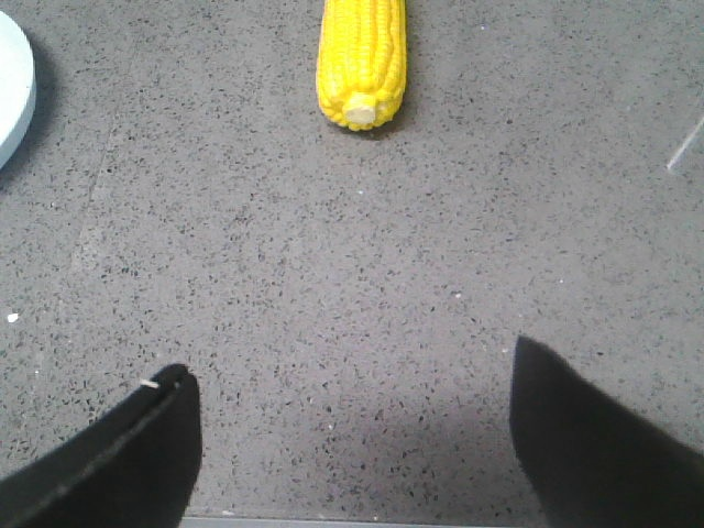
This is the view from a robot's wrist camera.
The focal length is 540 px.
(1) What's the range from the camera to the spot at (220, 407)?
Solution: Estimated at 24.7 cm.
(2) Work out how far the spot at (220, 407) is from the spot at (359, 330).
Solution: It's about 7.3 cm.
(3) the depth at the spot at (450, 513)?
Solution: Roughly 22.7 cm.
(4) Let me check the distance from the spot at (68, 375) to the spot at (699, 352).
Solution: I'd say 29.6 cm.
